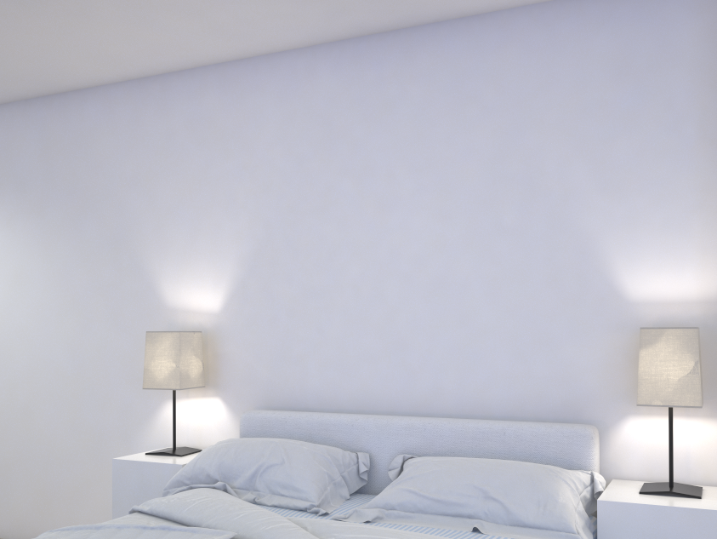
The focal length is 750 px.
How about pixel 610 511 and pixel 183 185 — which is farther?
pixel 183 185

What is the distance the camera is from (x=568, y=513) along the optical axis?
7.85ft

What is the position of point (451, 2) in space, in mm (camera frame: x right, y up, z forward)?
(376, 1073, 3128)

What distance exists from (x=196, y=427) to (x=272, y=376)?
1.71 feet

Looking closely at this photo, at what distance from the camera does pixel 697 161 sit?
2811 millimetres

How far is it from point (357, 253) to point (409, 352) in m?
0.51

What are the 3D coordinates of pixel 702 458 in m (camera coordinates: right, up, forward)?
(1.27, -0.70, 2.71)

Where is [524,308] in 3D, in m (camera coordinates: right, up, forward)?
(0.68, -0.16, 3.05)

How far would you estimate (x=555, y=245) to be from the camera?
3.02 meters

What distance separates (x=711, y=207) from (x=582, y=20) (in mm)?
902

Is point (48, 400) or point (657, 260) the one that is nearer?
point (657, 260)

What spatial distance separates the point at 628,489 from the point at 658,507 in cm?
26

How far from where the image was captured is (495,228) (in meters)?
3.13

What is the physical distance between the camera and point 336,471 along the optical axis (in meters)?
2.97

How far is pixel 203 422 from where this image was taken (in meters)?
3.71

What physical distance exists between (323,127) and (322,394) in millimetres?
1227

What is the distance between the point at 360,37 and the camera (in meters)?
3.48

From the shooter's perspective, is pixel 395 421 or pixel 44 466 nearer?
pixel 395 421

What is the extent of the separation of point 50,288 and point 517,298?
2.63 metres

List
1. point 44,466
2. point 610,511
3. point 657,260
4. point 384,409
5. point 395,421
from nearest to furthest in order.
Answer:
point 610,511, point 657,260, point 395,421, point 384,409, point 44,466

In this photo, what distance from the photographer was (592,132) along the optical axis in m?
2.99

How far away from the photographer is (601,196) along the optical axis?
2953 millimetres

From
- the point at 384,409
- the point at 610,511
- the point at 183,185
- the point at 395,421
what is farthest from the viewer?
the point at 183,185
